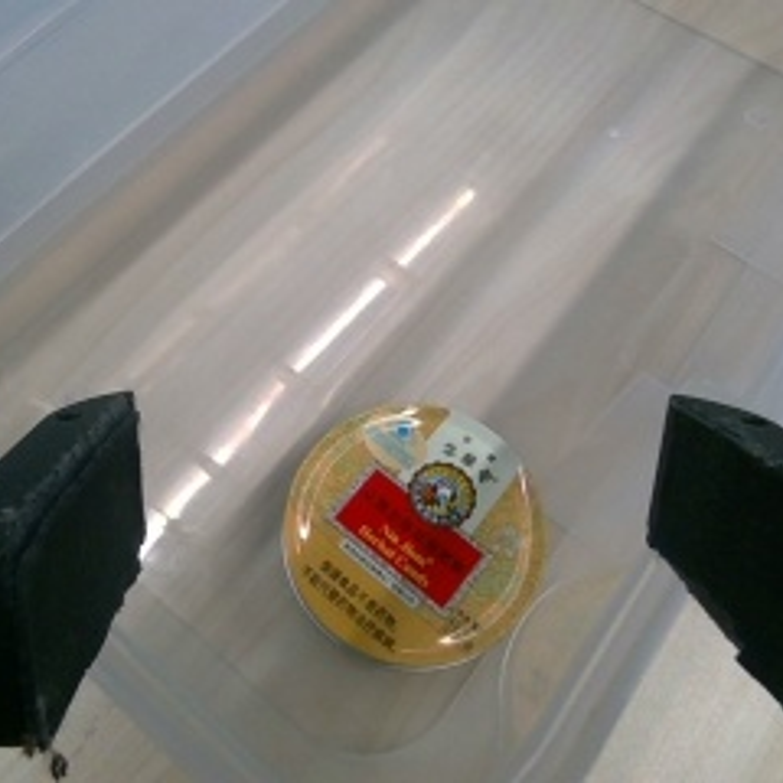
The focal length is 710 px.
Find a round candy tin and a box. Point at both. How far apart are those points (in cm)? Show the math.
Round candy tin: pixel (415, 530), depth: about 18.8 cm
Box: pixel (285, 213), depth: about 25.9 cm
Gap across the image: about 10.9 cm
Depth gap = 25.9 - 18.8 = 7.1 cm
Distance = sqrt(gap across the image^2 + depth gap^2) = sqrt(10.9^2 + 7.1^2) = 13.0 cm
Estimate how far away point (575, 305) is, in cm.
24.5
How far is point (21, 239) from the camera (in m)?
0.25
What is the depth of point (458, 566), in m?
0.18
